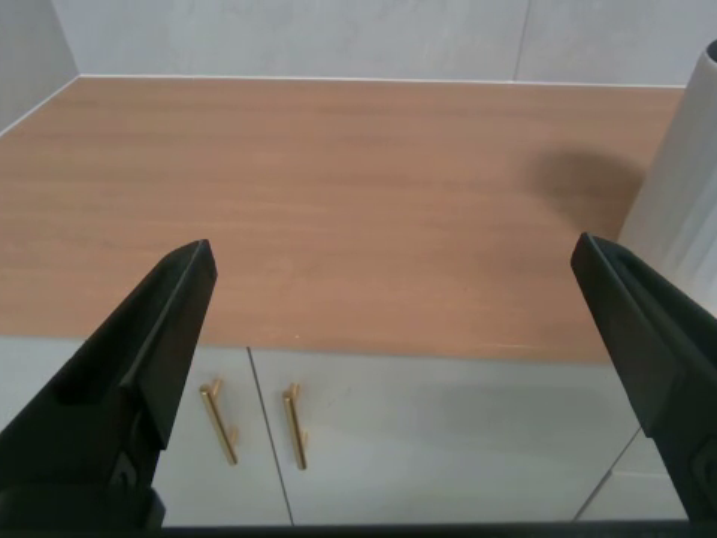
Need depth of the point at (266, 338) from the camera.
Maybe 41.3 centimetres.
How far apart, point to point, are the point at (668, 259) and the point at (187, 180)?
Estimated: 53.4 centimetres.
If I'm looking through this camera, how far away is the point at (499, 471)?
About 59.7 centimetres.
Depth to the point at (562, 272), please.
The depth is 48.1 centimetres.
